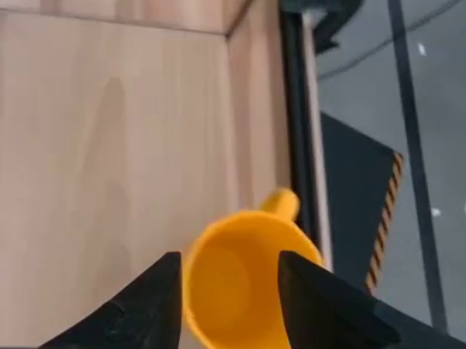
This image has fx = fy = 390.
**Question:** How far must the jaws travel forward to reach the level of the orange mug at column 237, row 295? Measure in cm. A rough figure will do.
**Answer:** About 16 cm, forward only.

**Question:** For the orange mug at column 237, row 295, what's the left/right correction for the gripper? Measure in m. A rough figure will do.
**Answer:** Roughly 0.02 m to the right for the orange mug at column 237, row 295.

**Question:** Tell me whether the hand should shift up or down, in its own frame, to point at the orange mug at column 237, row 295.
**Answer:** To aim directly at the orange mug at column 237, row 295, the end effector must shift, in its own frame, down.

